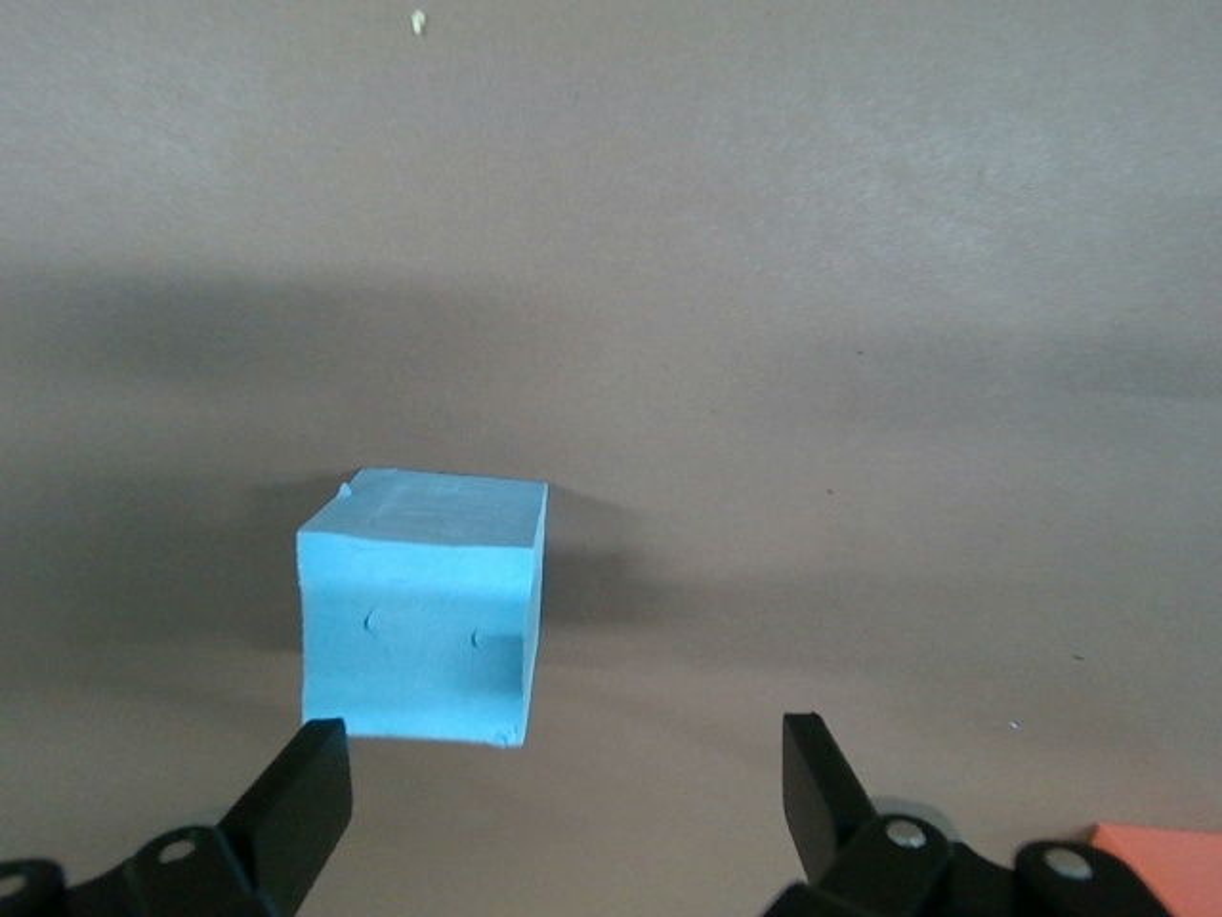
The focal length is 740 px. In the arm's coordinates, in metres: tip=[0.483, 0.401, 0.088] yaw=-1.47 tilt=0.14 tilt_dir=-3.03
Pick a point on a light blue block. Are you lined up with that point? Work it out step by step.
Light blue block: at (422, 562)
Where the gripper would land: (580, 568)
Gap right in the picture ≈ -0.035 m
Gap up in the picture ≈ 0.032 m
Picture right, in the arm's axes = (cos(yaw), sin(yaw)) = (cos(-1.47), sin(-1.47)) = (0.101, -0.995)
Picture up, in the arm's axes = (-sin(yaw), cos(yaw)) = (0.995, 0.101)
Move = gap right · picture right + gap up · picture up = -0.035 · (0.101, -0.995) + 0.032 · (0.995, 0.101) = (0.028, 0.038) m
Goal = tip + move = (0.483, 0.401) + (0.028, 0.038) = (0.511, 0.439) m
Length of the move = √(0.028² + 0.038²) = 0.047 m
Lined up (within 0.02 m)? 0.047 ≥ 0.02, so no
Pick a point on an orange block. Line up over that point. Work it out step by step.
Orange block: at (1177, 864)
Where the gripper would land: (580, 568)
Gap right in the picture ≈ 0.230 m
Gap up in the picture ≈ -0.130 m
Picture right, in the arm's axes = (cos(yaw), sin(yaw)) = (cos(-1.47), sin(-1.47)) = (0.101, -0.995)
Picture up, in the arm's axes = (-sin(yaw), cos(yaw)) = (0.995, 0.101)
Move = gap right · picture right + gap up · picture up = 0.230 · (0.101, -0.995) + (-0.130) · (0.995, 0.101) = (-0.106, -0.242) m
Goal = tip + move = (0.483, 0.401) + (-0.106, -0.242) = (0.377, 0.159) m
Length of the move = √((-0.106)² + (-0.242)²) = 0.264 m
Lined up already (within 0.02 m)? 0.264 ≥ 0.02, so no
